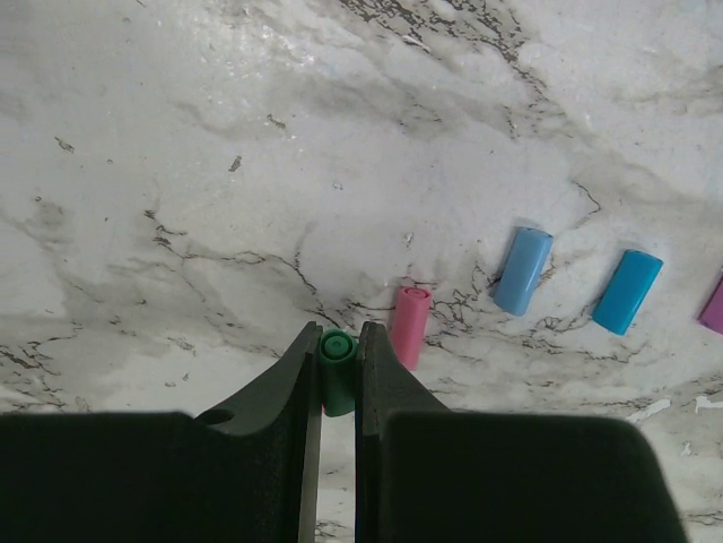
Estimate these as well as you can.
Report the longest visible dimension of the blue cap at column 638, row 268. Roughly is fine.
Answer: 3 centimeters
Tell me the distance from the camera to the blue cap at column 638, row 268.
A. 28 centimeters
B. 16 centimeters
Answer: B.
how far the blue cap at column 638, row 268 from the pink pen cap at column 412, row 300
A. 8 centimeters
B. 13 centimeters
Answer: A.
